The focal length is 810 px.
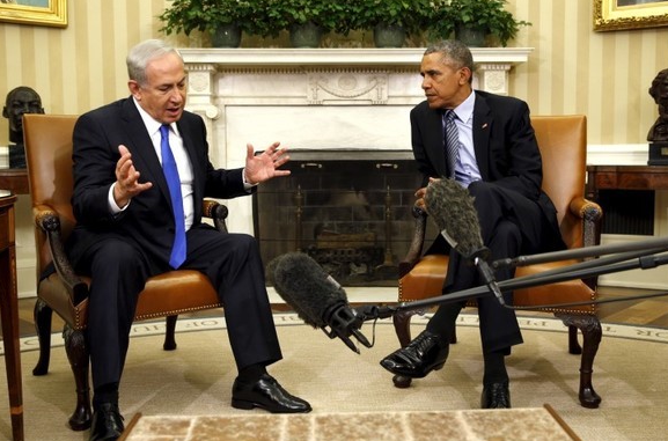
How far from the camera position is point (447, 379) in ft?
11.1

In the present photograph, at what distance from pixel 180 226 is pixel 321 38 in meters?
2.84

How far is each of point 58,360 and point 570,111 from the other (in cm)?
378

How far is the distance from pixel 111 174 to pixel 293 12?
2496 mm

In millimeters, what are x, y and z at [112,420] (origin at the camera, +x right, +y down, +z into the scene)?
(-728, 660, 2670)

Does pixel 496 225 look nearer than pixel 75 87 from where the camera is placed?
Yes

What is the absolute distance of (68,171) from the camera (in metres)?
3.34

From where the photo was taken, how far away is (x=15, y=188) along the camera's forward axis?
186 inches

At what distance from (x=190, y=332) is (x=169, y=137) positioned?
138cm

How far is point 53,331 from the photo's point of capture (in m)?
4.30

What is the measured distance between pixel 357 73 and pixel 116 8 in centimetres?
173

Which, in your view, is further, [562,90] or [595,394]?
[562,90]

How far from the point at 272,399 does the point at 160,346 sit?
46.4 inches

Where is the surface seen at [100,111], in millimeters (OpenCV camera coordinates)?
(-910, -424, 3154)

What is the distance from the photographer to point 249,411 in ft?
9.97

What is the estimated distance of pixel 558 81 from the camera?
18.6 feet

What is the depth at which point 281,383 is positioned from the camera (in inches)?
132

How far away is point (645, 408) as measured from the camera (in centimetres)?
300

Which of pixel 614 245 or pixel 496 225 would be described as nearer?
pixel 614 245

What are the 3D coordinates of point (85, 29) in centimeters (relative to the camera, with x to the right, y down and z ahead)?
(-171, -132, 558)

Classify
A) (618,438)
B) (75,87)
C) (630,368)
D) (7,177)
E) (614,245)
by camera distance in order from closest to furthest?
(614,245), (618,438), (630,368), (7,177), (75,87)

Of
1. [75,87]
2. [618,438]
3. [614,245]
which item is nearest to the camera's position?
[614,245]

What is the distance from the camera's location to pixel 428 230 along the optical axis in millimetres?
5667
